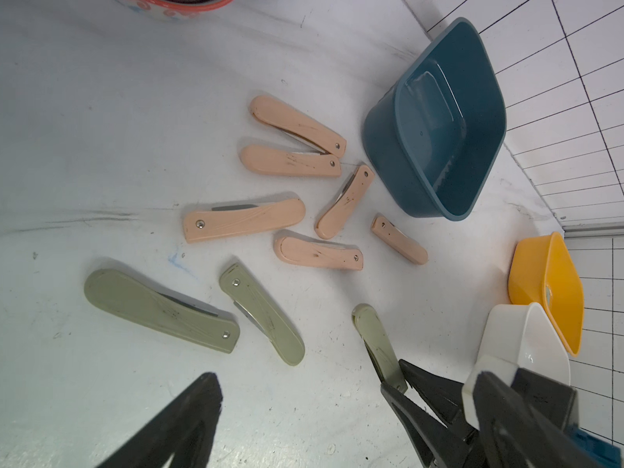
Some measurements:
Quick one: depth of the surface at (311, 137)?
25.7 cm
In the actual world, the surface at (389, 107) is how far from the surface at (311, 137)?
8.1 cm
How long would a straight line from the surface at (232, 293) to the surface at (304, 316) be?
7.4 cm
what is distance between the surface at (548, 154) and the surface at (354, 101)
50.9 cm
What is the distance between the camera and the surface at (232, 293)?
21.3 cm
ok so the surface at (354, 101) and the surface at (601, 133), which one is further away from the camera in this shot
The surface at (601, 133)
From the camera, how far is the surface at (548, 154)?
51.5 cm
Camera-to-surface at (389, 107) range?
24.8 cm
